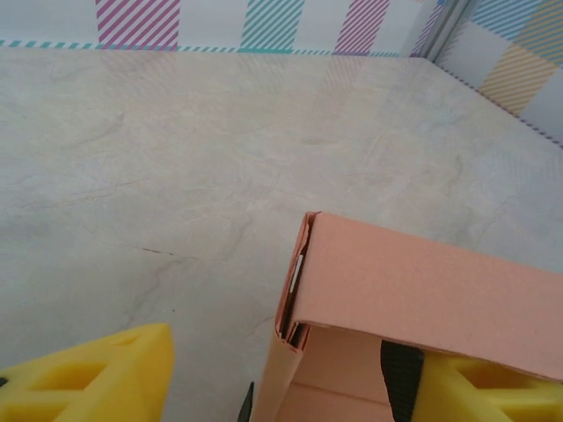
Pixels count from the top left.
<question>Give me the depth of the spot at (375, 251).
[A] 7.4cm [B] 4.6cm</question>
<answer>[A] 7.4cm</answer>
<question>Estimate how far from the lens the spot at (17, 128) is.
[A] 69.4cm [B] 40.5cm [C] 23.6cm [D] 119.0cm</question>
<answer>[C] 23.6cm</answer>
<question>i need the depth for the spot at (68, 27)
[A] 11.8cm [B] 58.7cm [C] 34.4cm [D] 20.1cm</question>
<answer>[C] 34.4cm</answer>
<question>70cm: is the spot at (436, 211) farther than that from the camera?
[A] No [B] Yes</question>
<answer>[A] No</answer>
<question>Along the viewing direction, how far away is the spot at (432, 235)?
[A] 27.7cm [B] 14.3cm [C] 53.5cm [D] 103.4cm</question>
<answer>[A] 27.7cm</answer>
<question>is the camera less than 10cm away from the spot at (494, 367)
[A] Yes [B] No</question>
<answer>[A] Yes</answer>
